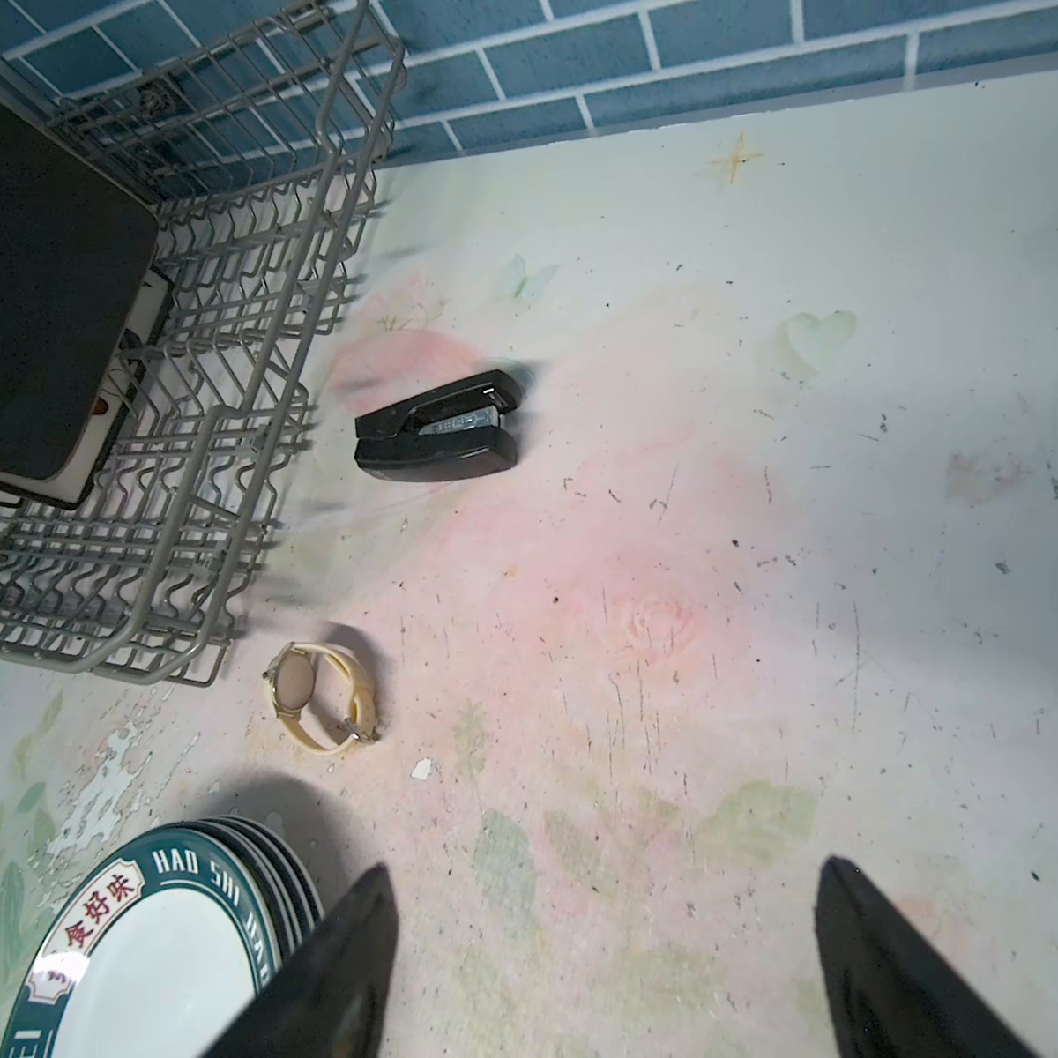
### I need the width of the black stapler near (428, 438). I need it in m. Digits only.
0.051

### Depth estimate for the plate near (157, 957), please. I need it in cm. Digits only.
31.4

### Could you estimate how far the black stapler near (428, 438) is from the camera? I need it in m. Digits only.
0.342

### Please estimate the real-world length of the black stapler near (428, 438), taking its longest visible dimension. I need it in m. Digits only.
0.093

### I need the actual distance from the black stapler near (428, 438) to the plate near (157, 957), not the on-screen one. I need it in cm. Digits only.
29.5

